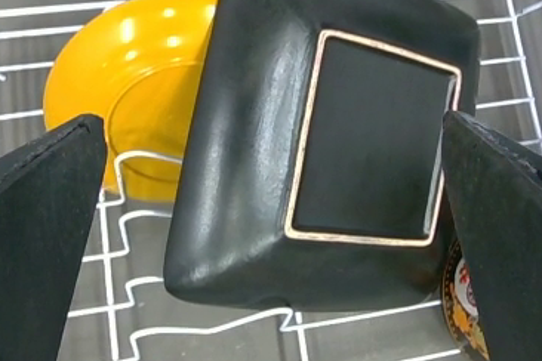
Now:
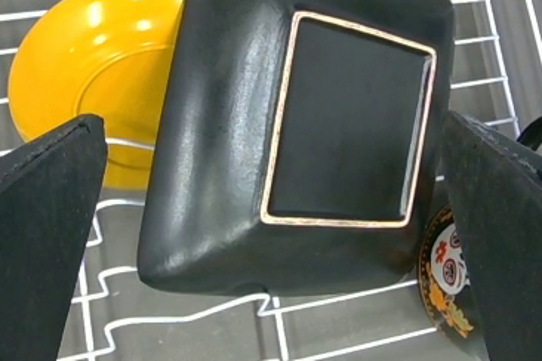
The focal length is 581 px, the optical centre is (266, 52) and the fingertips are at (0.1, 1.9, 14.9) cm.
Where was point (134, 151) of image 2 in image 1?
[162, 164]
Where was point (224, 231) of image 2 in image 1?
[248, 244]
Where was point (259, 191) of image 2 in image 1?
[284, 206]
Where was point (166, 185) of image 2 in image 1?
[193, 198]
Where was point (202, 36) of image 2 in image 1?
[230, 53]
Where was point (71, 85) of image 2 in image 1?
[104, 98]
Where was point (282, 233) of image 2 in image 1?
[305, 247]
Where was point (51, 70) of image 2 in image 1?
[84, 83]
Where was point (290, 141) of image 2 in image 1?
[315, 157]
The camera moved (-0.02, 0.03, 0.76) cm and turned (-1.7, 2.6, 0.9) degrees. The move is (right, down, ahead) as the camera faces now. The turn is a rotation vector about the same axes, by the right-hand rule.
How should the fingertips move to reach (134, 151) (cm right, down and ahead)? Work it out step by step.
Match in image 1: (162, 164)
Lens distortion: small
Corrected for the turn = (162, 164) rotated by (1.7, -2.6, -0.9) degrees = (137, 149)
Shift in x = 137 − 134 = 3 px, too small to triangulate
Estimated depth ≈ 31.0 cm
Right of the camera = (x − centre x) × depth ÷ focal length = (134 − 266) × 31.0 ÷ 581 = -7.0 cm
Down from the camera = (y − centre y) × depth ÷ focal length = (151 − 52) × 31.0 ÷ 581 = 5.3 cm
From the fingertips = (right, down, depth) − fingertips = (-7.0, 5.3, 31.0) − (0.1, 1.9, 14.9) = (-7.1, 3.4, 16.1) cm
Between the fingers? no
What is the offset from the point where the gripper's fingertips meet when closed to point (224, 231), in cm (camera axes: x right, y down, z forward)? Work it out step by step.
Match in image 1: (248, 244)
Lens distortion: small
Corrected for the turn = (248, 244) rotated by (1.7, -2.6, -0.9) degrees = (225, 226)
Shift in y = 226 − 231 = -5 px, too small to triangulate
Estimated depth ≈ 26.7 cm
Right of the camera = (x − centre x) × depth ÷ focal length = (224 − 266) × 26.7 ÷ 581 = -1.9 cm
Down from the camera = (y − centre y) × depth ÷ focal length = (231 − 52) × 26.7 ÷ 581 = 8.2 cm
From the fingertips = (right, down, depth) − fingertips = (-1.9, 8.2, 26.7) − (0.1, 1.9, 14.9) = (-2.0, 6.3, 11.8) cm
Between the fingers? no
